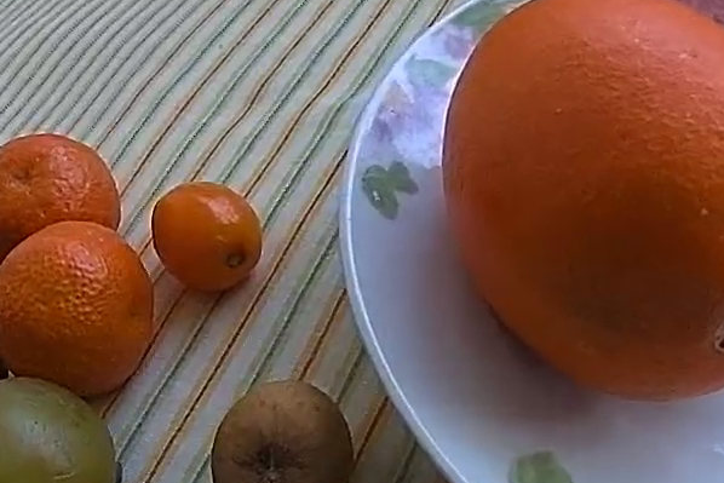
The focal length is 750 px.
Would moving the gripper leftward in the image take it from the kumquat toward the green plum?
A. yes
B. no
-> A. yes
To set a sponge in the same half of the image as the kumquat, should the robot put it in the right or left half?
A. right
B. left
-> B. left
Counting the green plum and the longan, how many lie further right in the image than the longan: none or one?
A. none
B. one
-> A. none
